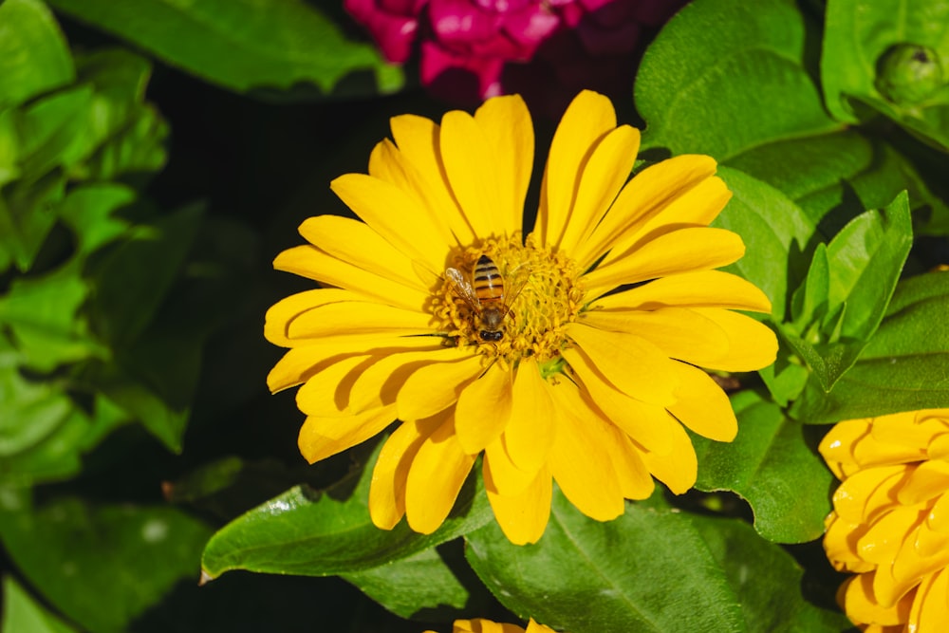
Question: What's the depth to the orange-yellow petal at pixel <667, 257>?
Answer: 23.3 cm

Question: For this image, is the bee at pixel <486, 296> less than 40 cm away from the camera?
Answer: Yes

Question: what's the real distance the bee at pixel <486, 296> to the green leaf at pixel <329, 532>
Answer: 4.7 cm

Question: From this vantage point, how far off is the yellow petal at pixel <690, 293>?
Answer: 23.2 cm

